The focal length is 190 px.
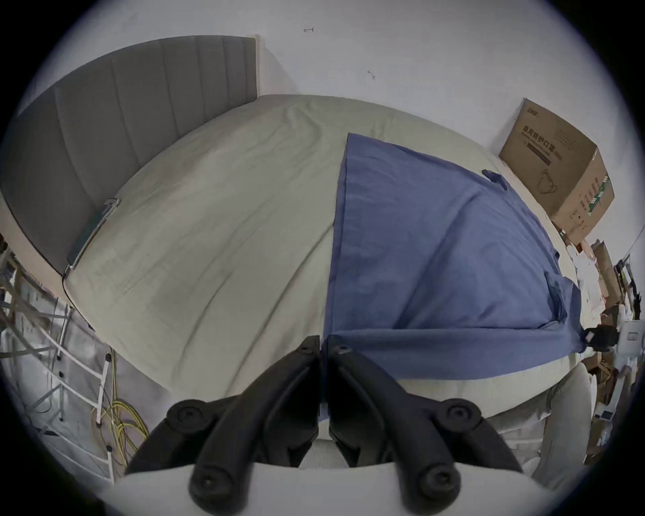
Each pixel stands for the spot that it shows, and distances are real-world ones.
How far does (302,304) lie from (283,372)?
9.9 centimetres

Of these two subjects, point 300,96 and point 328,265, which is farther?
point 300,96

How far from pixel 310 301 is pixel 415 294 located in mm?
106

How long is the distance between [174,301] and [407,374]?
0.781 feet

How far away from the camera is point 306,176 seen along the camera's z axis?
275 mm

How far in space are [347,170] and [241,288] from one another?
0.239 m

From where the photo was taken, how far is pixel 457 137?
2.110 ft

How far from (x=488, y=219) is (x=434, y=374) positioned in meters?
0.291

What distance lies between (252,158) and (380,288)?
0.307 metres

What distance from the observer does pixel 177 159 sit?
31.3cm

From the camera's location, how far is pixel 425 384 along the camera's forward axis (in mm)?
138

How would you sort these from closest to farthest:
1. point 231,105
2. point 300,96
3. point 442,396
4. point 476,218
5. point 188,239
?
point 442,396 < point 188,239 < point 476,218 < point 231,105 < point 300,96

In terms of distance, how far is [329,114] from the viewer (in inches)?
19.76

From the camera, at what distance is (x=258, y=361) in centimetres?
13.9

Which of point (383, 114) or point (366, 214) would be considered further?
point (383, 114)

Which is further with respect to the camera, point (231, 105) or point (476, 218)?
point (231, 105)

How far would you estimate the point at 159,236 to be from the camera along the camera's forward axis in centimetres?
19.7

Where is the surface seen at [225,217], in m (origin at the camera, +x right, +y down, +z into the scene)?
(-0.124, -0.053, 0.220)

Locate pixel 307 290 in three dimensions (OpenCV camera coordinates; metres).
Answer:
(-0.015, 0.029, 0.177)

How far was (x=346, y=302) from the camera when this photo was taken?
17.5cm

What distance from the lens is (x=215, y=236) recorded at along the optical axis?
0.203m

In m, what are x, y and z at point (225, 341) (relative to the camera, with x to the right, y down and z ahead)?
(-0.085, 0.073, 0.144)

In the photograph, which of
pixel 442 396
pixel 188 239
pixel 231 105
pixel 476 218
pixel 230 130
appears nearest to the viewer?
pixel 442 396
